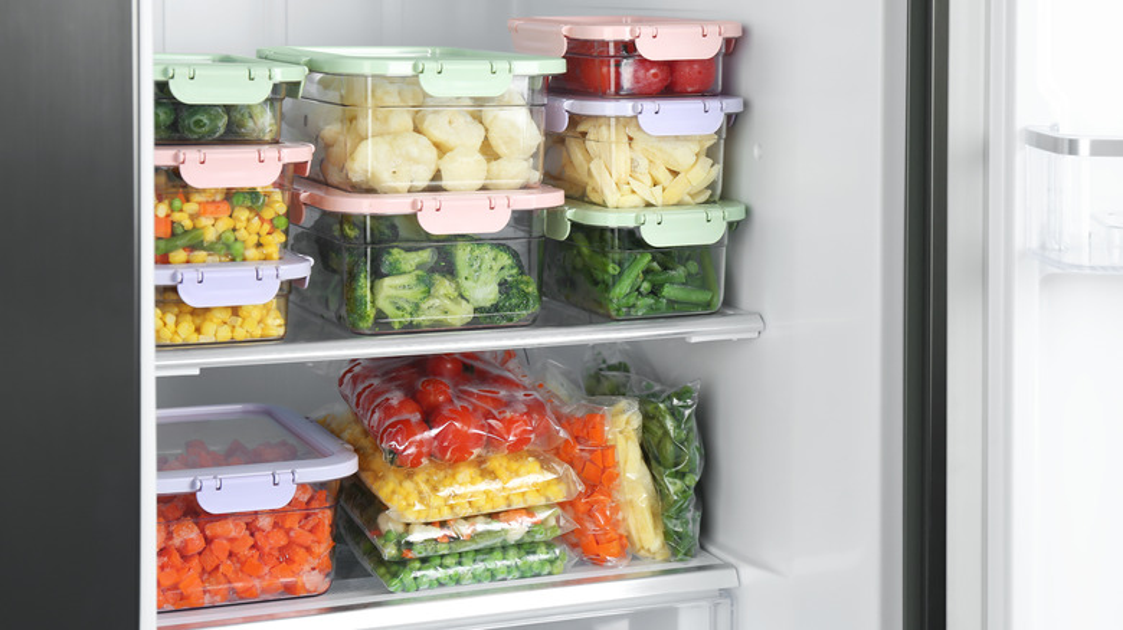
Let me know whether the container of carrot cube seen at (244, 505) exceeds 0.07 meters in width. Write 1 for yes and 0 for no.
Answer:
1
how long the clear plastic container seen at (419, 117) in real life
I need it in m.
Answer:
The object referred to as the clear plastic container seen at (419, 117) is roughly 0.17 meters long.
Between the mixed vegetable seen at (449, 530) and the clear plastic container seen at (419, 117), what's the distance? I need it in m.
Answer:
The direct distance between the mixed vegetable seen at (449, 530) and the clear plastic container seen at (419, 117) works out to 0.29 meters.
